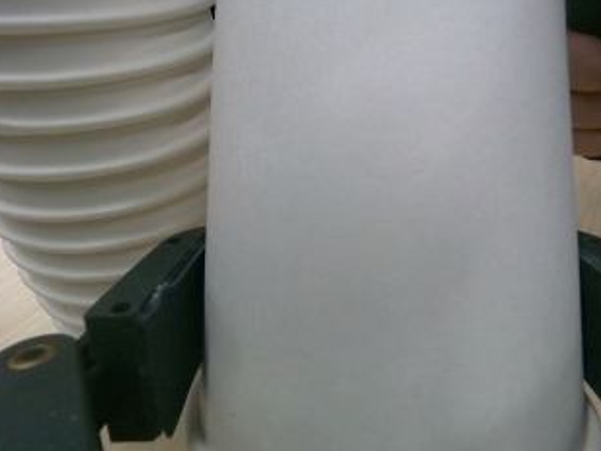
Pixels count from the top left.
At which pixel can you see any cup, and how far away, in mm?
393,213, 59 mm
From where this photo was taken, how far away is the point at 402,14?
~55 mm
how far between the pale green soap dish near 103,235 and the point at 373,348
I can't find the pale green soap dish in this picture.
In this picture, how far from the camera is the point at 502,63?
~58 mm
